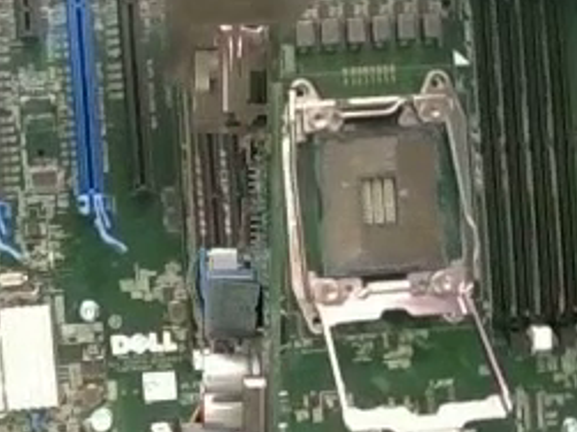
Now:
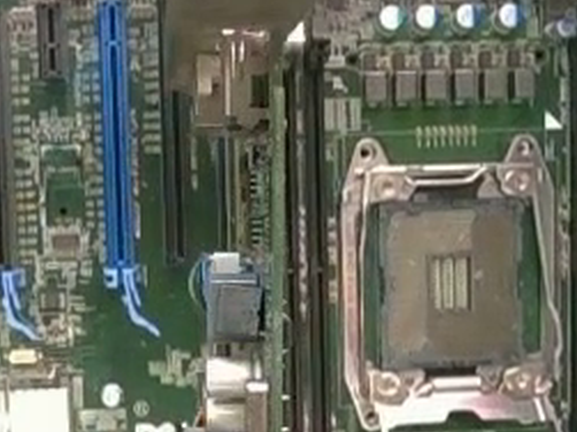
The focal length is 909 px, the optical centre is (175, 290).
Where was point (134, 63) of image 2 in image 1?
[97, 23]
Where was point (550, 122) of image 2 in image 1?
[458, 59]
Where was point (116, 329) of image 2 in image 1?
[90, 251]
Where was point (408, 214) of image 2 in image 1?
[339, 142]
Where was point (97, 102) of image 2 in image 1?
[67, 57]
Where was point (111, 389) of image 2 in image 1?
[88, 305]
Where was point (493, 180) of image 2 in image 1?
[411, 110]
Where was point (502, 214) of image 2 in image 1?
[421, 139]
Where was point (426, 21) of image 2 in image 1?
out of view
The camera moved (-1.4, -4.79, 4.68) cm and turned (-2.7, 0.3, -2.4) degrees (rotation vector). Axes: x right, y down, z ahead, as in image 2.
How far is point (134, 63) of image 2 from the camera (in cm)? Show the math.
Match in image 1: (97, 23)
Lens distortion: small
Without the rotation = (97, 23) rotated by (2.7, -0.3, 2.4) degrees = (103, -28)
Shift in y = -28 - 63 = -91 px
Pixels from centre = -28 - 290 = -318 px
Depth = (focal length * move down - pixels from centre * move ahead) / shift = (909 * (-4.79) - (-318) * 4.68) / (-91) = (-4354.11 - (-1488.24)) / (-91) = -2865.87 / (-91) = 31.5 cm
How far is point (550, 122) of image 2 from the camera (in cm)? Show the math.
Match in image 1: (458, 59)
Lens distortion: small
Without the rotation = (458, 59) rotated by (2.7, -0.3, 2.4) degrees = (467, 25)
Shift in y = 25 - 122 = -97 px
Pixels from centre = 25 - 290 = -265 px
Depth = (focal length * move down - pixels from centre * move ahead) / shift = (909 * (-4.79) - (-265) * 4.68) / (-97) = (-4354.11 - (-1240.2)) / (-97) = -3113.91 / (-97) = 32.1 cm
